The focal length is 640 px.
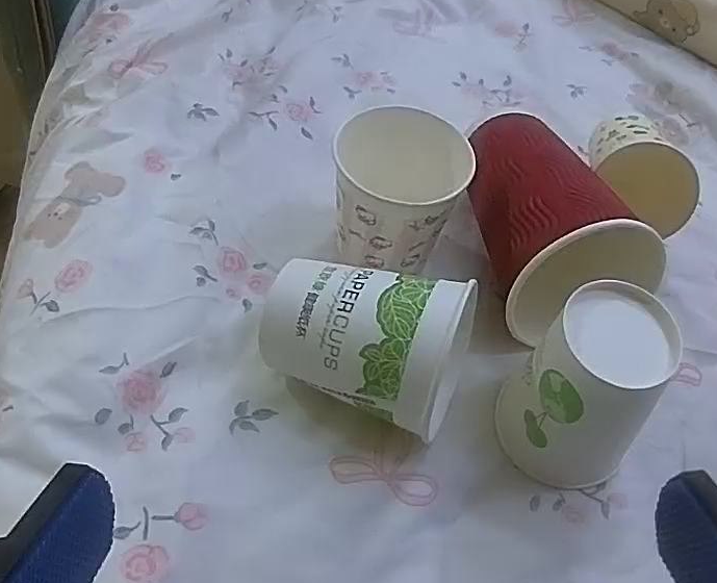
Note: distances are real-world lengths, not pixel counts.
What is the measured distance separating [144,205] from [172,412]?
128mm

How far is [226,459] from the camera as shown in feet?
0.88

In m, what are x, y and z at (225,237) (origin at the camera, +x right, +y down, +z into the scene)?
(-0.072, -0.029, 0.343)

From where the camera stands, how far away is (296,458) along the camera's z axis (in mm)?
274

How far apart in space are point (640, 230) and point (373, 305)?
130mm

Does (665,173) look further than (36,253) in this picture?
Yes

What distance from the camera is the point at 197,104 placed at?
41.7cm

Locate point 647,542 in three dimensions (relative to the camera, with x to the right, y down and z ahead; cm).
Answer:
(13.3, 11.7, 26.0)

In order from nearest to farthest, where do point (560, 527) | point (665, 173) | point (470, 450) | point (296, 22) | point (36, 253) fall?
point (560, 527) → point (470, 450) → point (36, 253) → point (665, 173) → point (296, 22)

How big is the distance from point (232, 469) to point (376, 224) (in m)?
0.13

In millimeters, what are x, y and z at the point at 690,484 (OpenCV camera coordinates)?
(56, 33, 95)

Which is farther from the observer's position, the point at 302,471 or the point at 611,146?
the point at 611,146

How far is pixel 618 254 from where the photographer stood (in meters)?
0.29

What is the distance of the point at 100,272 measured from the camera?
31.1cm

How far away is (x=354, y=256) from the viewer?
33.8 cm

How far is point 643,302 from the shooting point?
255 mm

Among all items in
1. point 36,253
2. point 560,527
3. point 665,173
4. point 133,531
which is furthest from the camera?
point 665,173

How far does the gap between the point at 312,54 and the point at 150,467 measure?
13.22 inches

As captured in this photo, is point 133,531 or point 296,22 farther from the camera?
point 296,22

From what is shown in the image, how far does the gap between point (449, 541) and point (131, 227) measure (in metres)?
0.23

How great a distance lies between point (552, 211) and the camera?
0.29 meters

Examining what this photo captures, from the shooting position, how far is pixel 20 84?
52.6 centimetres

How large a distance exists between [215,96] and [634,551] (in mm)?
381
